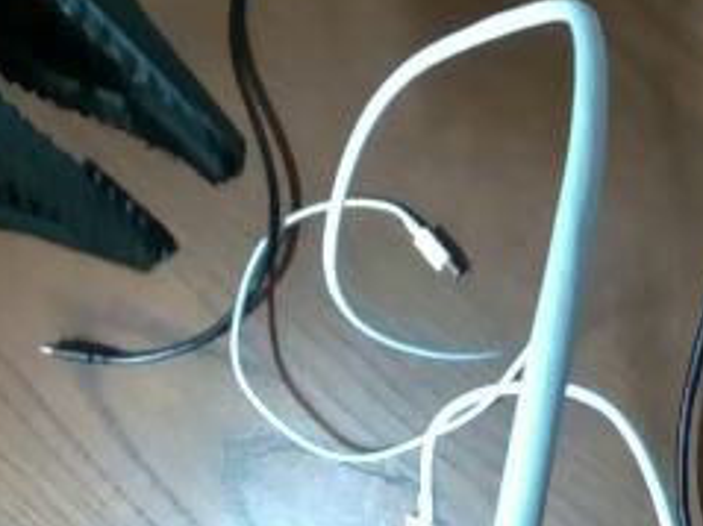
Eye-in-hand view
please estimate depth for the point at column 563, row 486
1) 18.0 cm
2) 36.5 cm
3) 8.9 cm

2)

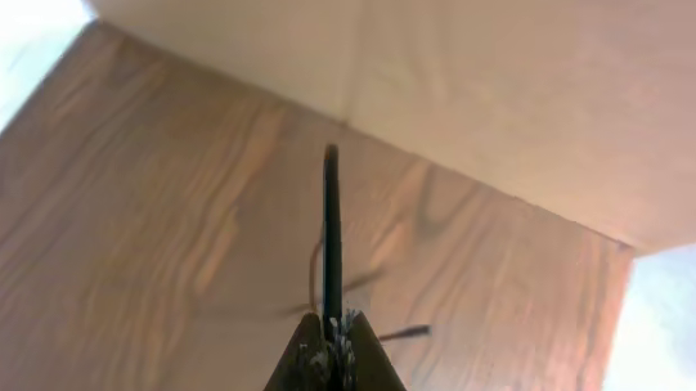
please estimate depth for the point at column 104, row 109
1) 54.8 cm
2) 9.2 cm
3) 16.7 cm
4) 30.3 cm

1)

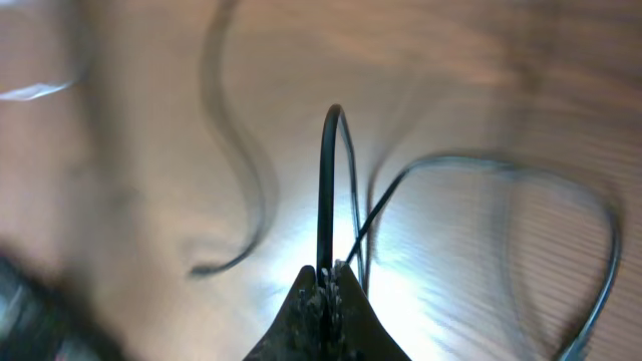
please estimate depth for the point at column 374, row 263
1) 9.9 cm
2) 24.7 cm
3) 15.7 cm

2)

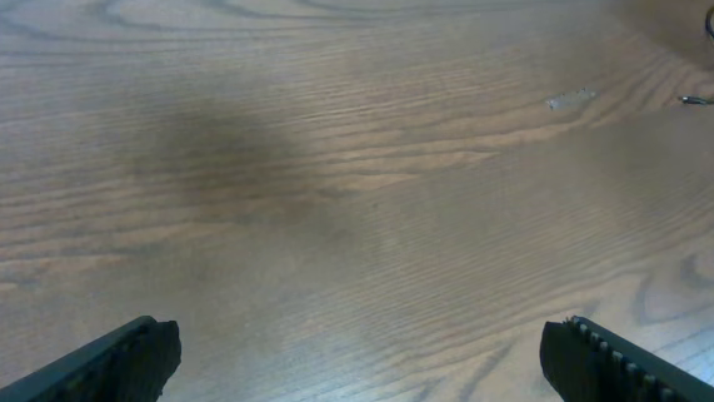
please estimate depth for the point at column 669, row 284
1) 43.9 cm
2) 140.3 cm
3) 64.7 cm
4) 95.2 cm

1)

